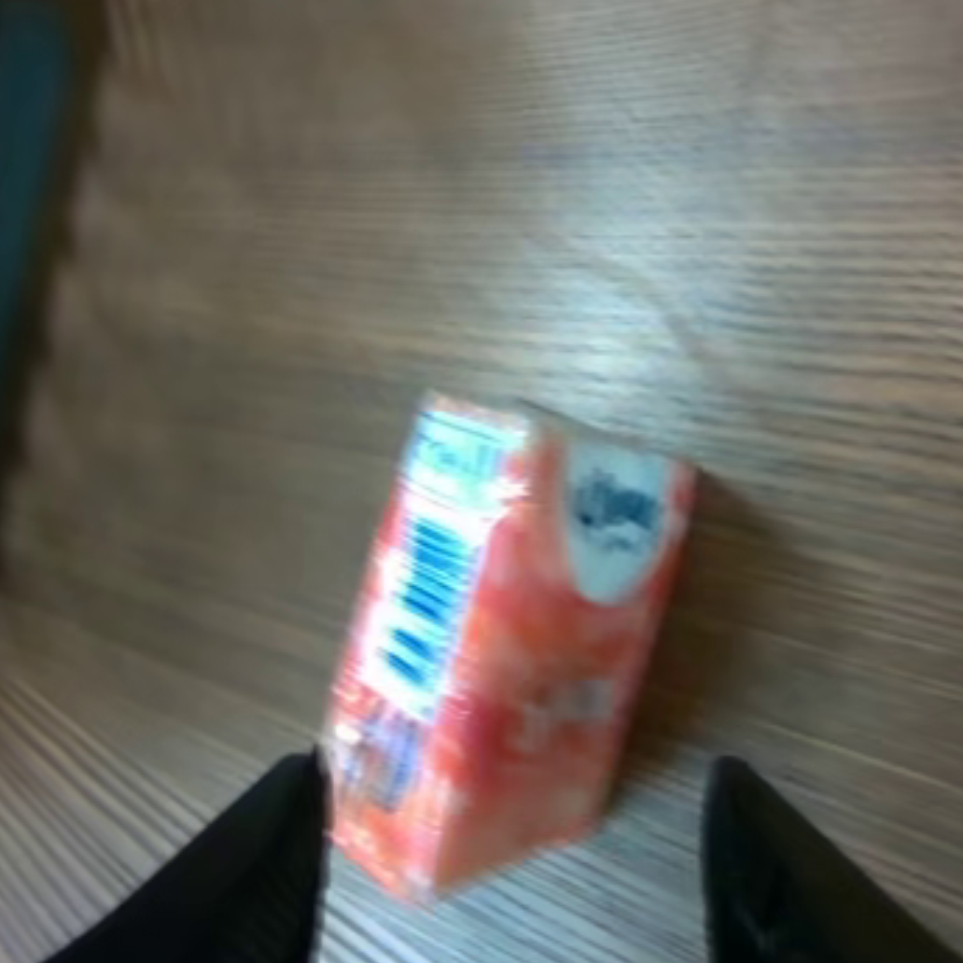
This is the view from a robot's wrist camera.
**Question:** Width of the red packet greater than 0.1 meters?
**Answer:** No.

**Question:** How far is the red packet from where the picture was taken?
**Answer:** 0.131 meters.

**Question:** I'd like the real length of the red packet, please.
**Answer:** 0.073 meters.

